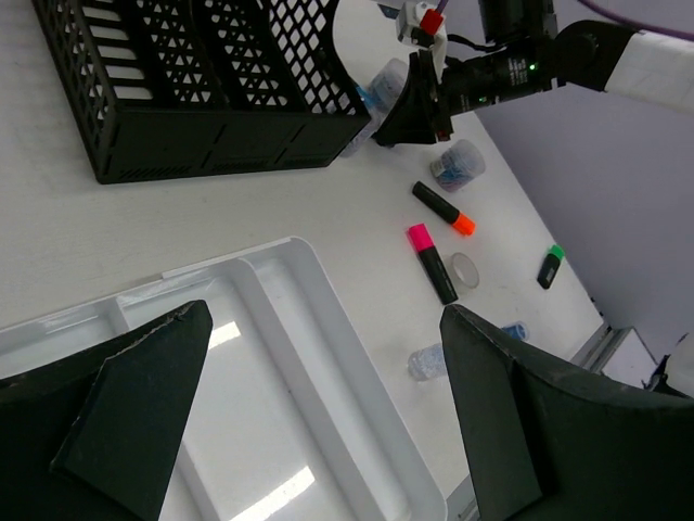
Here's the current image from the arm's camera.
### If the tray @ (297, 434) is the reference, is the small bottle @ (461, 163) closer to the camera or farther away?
Farther.

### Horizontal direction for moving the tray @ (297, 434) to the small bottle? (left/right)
Right.

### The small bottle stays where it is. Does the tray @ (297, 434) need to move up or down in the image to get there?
Up.

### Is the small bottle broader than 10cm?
Nope.

